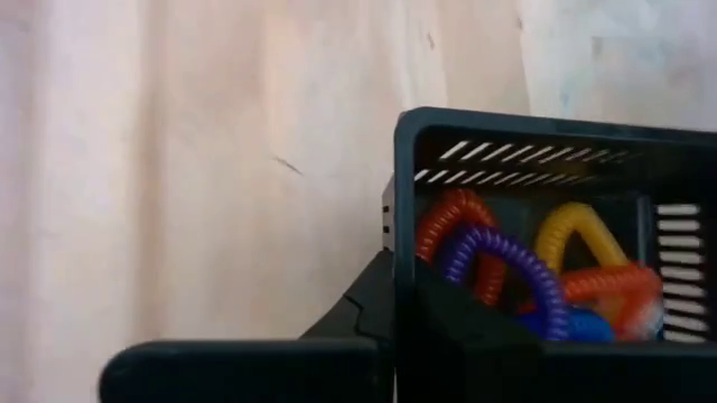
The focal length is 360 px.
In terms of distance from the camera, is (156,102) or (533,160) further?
(156,102)

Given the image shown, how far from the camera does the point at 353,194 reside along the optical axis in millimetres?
167

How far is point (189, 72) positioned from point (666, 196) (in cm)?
23.4

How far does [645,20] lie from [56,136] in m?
0.313

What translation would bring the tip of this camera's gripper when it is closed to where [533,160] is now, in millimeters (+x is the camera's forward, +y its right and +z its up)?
(19, 51, 34)

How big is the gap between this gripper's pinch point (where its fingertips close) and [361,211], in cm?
6.0

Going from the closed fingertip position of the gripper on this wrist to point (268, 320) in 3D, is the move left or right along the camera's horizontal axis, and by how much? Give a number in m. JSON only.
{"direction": "left", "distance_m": 0.049}

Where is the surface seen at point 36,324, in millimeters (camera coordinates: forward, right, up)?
(138, -124, -46)

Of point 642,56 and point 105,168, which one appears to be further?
point 642,56

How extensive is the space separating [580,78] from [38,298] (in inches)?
10.82

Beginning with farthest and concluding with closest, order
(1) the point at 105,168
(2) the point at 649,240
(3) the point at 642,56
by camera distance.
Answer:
(3) the point at 642,56 > (2) the point at 649,240 > (1) the point at 105,168

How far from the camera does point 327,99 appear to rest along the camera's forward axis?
0.172 metres

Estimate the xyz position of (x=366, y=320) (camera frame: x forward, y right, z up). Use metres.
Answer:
(0.064, 0.001, -0.021)

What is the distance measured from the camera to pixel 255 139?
0.536 feet

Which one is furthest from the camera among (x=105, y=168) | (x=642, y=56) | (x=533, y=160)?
(x=642, y=56)

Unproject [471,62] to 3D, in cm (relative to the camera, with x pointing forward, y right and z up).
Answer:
(18.8, 5.8, 7.4)

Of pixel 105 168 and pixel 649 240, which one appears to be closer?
pixel 105 168

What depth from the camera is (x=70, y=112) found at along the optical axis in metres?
0.151

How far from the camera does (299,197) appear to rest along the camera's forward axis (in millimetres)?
163

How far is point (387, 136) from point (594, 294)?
0.376ft

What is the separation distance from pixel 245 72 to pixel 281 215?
0.069 meters

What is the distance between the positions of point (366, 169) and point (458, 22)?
0.314ft

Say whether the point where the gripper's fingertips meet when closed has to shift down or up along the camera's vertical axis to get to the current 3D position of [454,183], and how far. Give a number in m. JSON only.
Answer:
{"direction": "up", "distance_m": 0.027}

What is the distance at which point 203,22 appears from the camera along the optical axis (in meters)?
0.167

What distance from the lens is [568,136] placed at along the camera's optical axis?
10.7 cm

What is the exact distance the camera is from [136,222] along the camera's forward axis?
14.9 cm

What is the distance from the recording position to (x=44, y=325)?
0.138m
